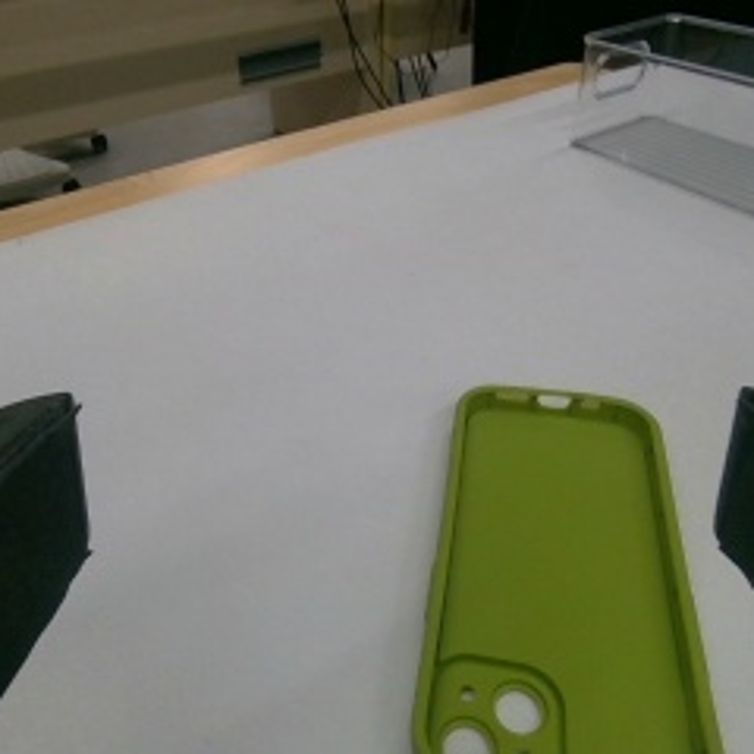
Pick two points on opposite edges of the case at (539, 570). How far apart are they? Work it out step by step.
Real span ≈ 7.9 cm
Edges: (435, 570), (686, 570)
Apparent span = 686 − 435 = 251 px
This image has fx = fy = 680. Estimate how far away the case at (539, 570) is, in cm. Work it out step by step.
Distance from the camera = focal length × real span / apparent span = 680 × 7.9 / 251 = 21.4 cm
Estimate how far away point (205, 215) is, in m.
0.432
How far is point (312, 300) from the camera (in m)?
0.352
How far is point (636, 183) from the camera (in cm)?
44.2
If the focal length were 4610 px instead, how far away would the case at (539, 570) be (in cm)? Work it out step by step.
Distance from the camera = focal length × real span / apparent span = 4610 × 7.9 / 251 = 145.1 cm
